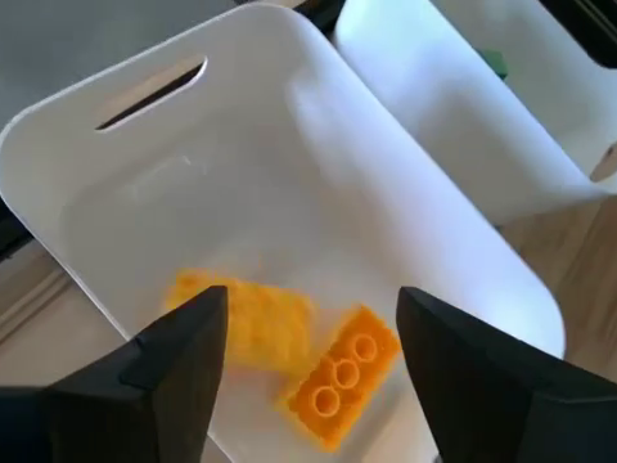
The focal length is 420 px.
depth of point (94,203)
A. 7 in B. 5 in
Answer: A
Point (13,435) vs point (522,220): is the first one farther from the camera?
A. Yes B. No
Answer: B
distance from camera to point (271,190)?
A. 9 in B. 6 in C. 4 in D. 3 in
Answer: A
Tell me: point (136,72) or point (130,326), which is nearer the camera?
A. point (130,326) B. point (136,72)
Answer: B
Say the depth of point (402,326).
A. 1 in B. 4 in C. 2 in D. 9 in
Answer: B
Distance, point (522,220) to point (94,203)?
A. 37 in B. 6 in C. 11 in D. 20 in
Answer: C
